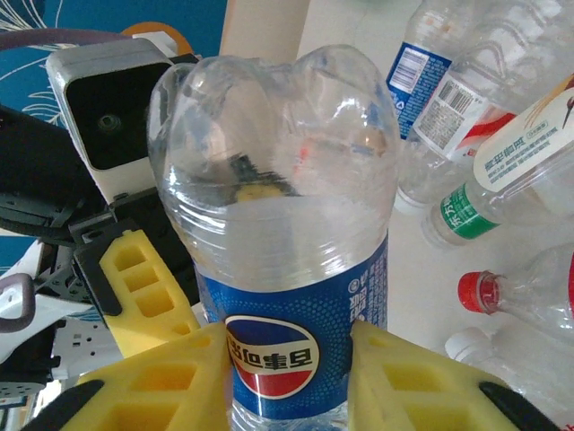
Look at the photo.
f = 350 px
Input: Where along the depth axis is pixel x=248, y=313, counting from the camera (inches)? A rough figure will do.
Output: 3 in
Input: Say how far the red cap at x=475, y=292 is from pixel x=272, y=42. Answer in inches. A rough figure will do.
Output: 24 in
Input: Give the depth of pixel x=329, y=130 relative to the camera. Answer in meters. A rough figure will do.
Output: 0.08 m
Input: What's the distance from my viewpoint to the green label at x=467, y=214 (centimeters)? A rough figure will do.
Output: 26 cm
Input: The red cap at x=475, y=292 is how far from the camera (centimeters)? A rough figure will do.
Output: 25 cm
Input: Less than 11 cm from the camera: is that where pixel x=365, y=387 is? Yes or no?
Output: yes
